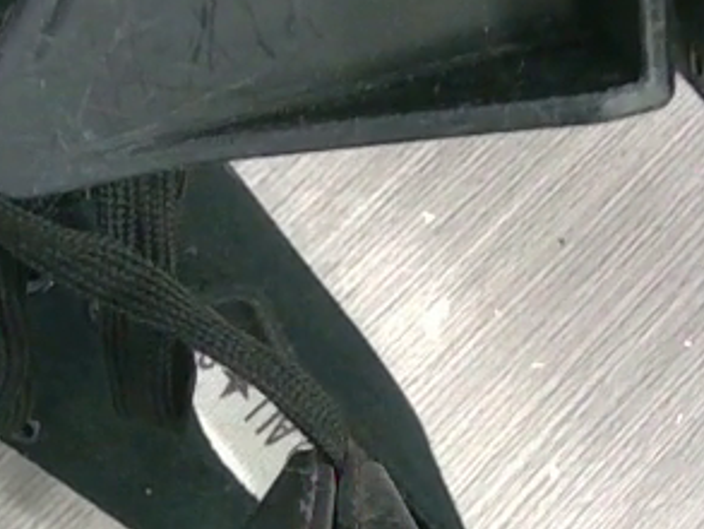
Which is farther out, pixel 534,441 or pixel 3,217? pixel 534,441
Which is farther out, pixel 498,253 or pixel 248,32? pixel 498,253
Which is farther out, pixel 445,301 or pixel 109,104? pixel 445,301
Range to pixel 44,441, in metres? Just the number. 0.196
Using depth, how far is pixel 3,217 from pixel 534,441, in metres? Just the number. 0.200
